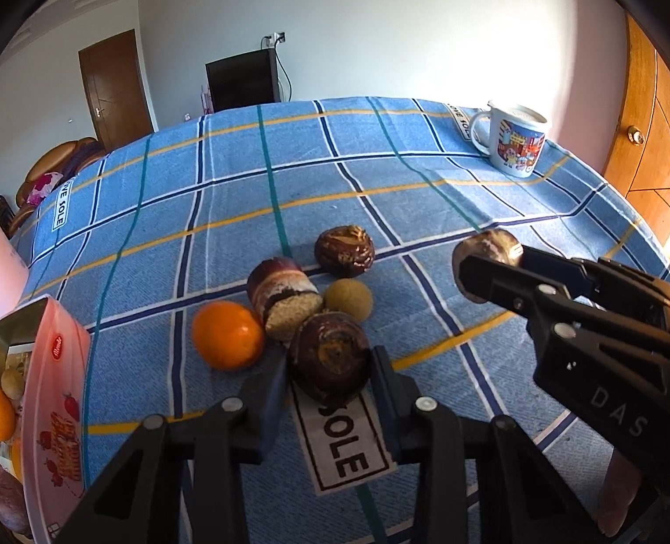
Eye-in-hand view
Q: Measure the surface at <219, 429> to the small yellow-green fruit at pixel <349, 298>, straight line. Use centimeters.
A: Just about 8.7 cm.
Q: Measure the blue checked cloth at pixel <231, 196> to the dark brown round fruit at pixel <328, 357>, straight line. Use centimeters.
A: Just about 20.2 cm.
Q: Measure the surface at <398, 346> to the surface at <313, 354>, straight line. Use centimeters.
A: Just about 5.2 cm.
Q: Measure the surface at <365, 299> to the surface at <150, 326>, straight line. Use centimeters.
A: Just about 13.6 cm.
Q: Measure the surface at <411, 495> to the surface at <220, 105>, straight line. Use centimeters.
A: Just about 217.7 cm.
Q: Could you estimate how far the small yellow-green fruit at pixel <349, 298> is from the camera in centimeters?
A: Estimated at 13.3 cm.
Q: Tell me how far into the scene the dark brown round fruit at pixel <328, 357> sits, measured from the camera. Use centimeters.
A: About 10.9 cm from the camera.
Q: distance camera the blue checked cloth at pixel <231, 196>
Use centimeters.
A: Depth: 24.5 cm.
